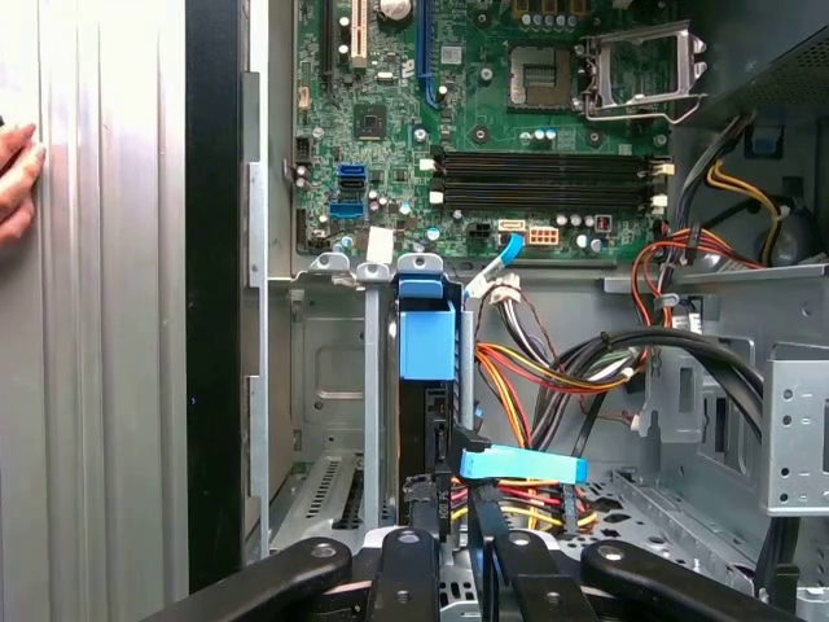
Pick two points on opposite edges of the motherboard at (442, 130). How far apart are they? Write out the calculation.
Real size ≈ 24.5 cm
Endpoints: (295, 130), (669, 130)
Apparent size = 669 - 295 = 374 px
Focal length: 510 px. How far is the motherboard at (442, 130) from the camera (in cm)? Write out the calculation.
Distance from the camera = focal length · real size / apparent size = 510 · 24.5 / 374 = 33.4 cm
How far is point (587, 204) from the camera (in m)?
0.332
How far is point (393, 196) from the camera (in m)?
0.333
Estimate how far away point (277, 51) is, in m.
0.300
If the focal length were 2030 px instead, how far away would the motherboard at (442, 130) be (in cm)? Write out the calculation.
Distance from the camera = focal length · real size / apparent size = 2030 · 24.5 / 374 = 133.0 cm
